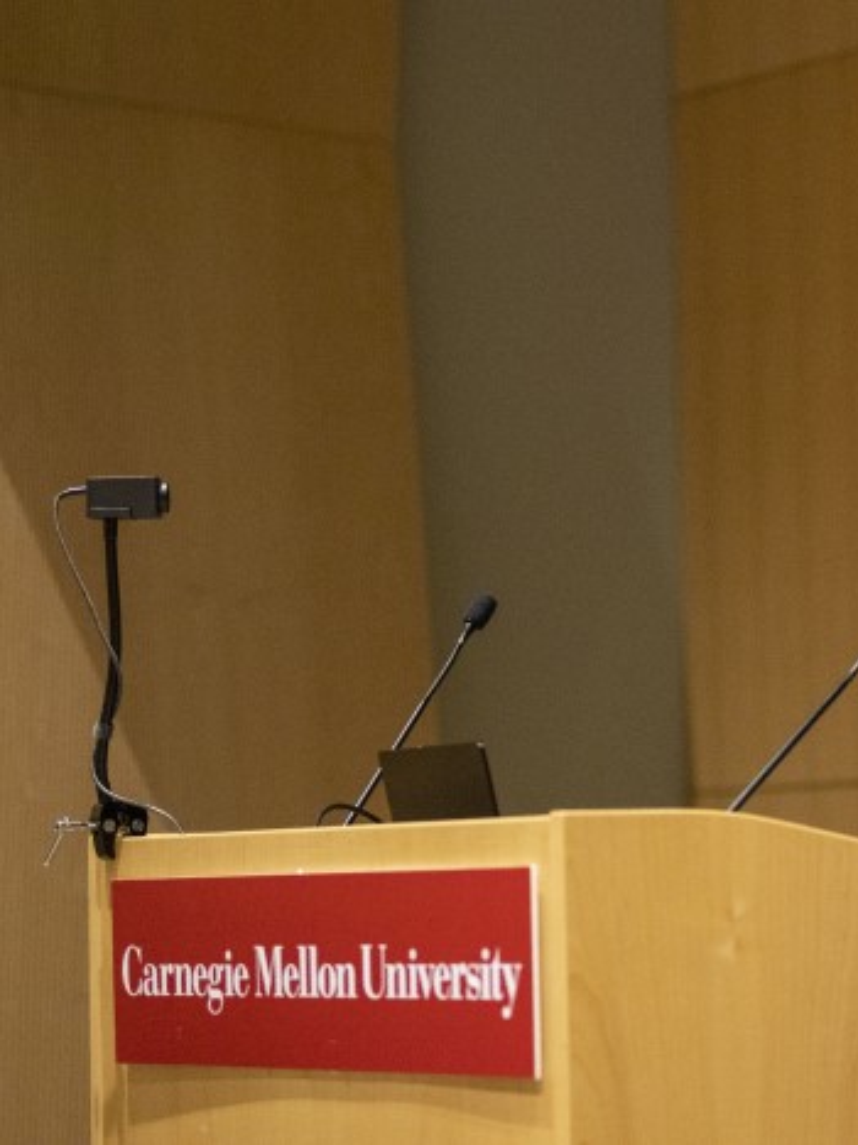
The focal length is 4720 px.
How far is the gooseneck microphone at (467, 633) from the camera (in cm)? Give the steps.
Edges: (499, 606), (343, 824)
Physical size parallel to the image plane ~ 32.9 cm
Size in the image = sqrt((499 - 343)**2 + (824 - 606)**2) = 268 px
Depth = focal length * physical size / size in the image = 4720 * 32.9 / 268 = 579.4 cm
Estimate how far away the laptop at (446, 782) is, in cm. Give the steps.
Edges: (382, 786), (493, 778)
Physical size parallel to the image plane ~ 11.6 cm
Size in the image = sqrt((493 - 382)**2 + (786 - 778)**2) = 111 px
Depth = focal length * physical size / size in the image = 4720 * 11.6 / 111 = 493.3 cm
